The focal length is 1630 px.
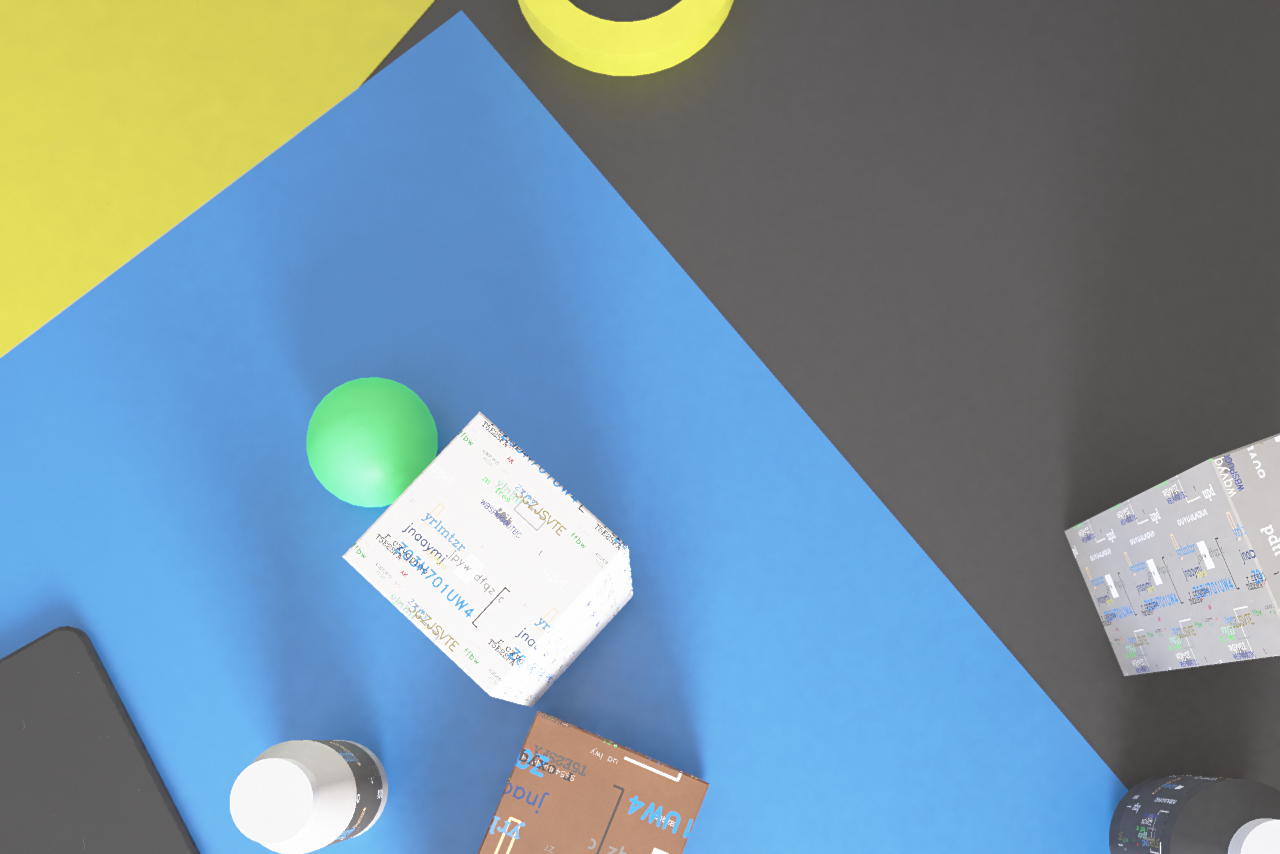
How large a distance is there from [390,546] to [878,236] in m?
0.320

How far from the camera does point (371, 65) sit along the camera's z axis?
1.457m

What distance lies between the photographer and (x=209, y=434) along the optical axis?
0.744m

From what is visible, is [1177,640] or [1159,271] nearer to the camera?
[1177,640]

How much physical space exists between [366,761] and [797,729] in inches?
7.37

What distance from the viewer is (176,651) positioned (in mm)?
726

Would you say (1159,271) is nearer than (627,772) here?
No

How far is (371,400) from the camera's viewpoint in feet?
2.271

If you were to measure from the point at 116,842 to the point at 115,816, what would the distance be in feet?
0.036

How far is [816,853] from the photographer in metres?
0.708

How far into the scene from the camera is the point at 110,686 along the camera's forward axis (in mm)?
716

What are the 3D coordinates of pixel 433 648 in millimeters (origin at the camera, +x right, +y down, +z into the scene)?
(-92, 98, 725)

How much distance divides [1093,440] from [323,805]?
0.376 meters

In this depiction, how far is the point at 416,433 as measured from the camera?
0.696 metres

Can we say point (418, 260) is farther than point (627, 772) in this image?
Yes

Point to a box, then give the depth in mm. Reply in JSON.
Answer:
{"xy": [497, 564], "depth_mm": 540}

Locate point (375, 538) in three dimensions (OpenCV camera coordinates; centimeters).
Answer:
(-8.8, 3.7, 54.2)

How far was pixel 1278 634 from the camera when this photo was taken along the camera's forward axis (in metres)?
0.538
